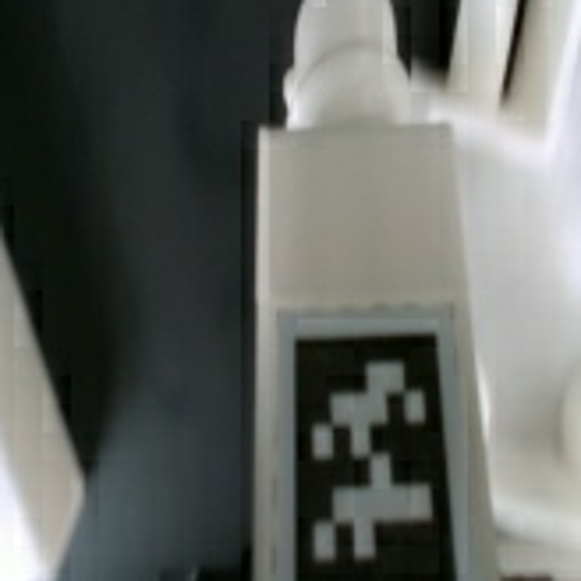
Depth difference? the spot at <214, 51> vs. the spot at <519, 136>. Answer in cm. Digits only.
2.6
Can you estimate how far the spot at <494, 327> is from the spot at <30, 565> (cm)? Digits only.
15.4
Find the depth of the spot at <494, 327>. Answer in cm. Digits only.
18.4
